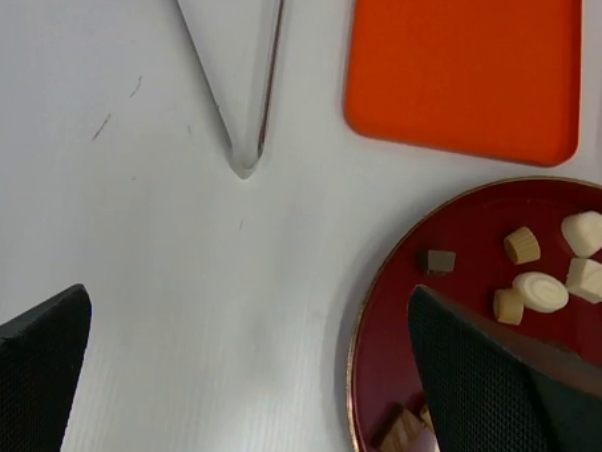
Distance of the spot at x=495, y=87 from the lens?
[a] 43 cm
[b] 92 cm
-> [a] 43 cm
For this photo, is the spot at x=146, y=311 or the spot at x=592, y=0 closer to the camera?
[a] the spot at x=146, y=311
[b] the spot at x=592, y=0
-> [a] the spot at x=146, y=311
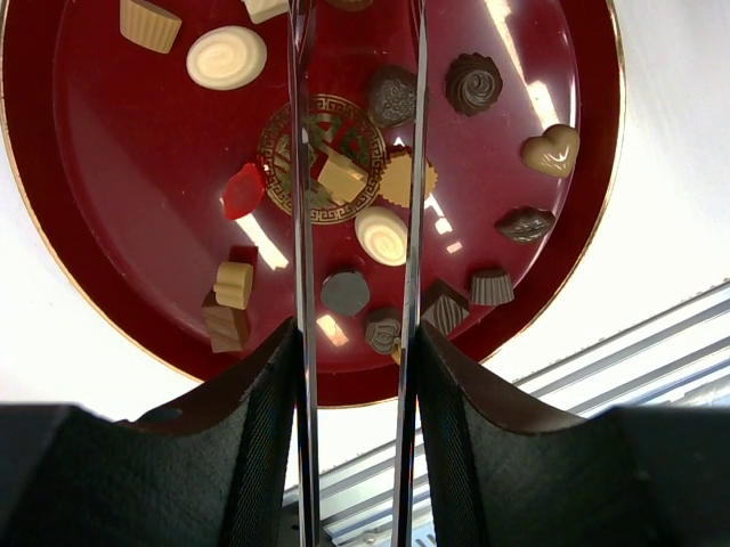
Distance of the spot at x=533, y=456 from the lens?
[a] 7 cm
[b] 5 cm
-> [b] 5 cm
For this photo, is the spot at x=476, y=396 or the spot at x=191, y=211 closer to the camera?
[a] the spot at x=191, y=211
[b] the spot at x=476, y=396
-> [b] the spot at x=476, y=396
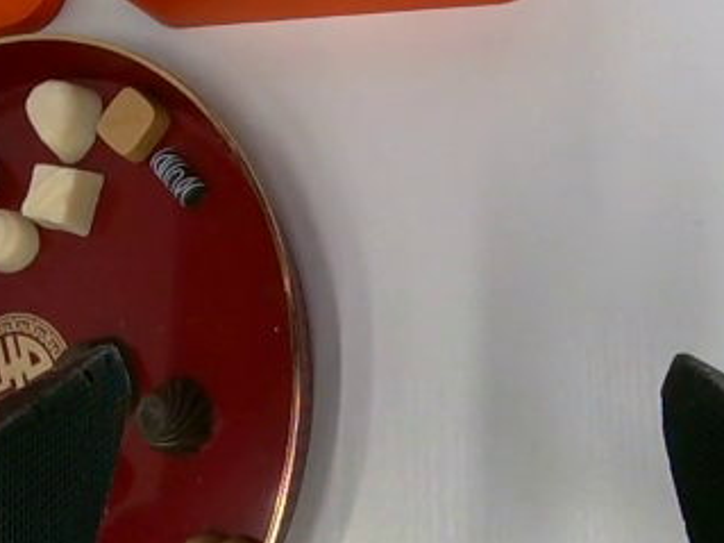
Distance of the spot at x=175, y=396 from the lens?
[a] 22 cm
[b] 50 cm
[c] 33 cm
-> [c] 33 cm
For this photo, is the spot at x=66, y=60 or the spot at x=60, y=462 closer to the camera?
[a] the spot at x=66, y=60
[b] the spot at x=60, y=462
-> [b] the spot at x=60, y=462
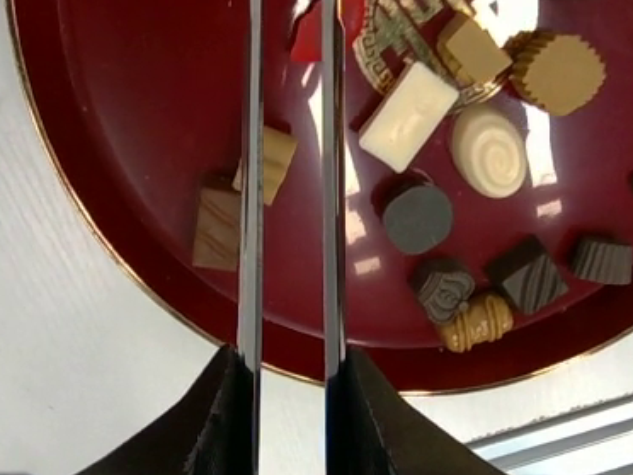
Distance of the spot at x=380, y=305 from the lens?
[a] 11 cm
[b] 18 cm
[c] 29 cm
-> [c] 29 cm
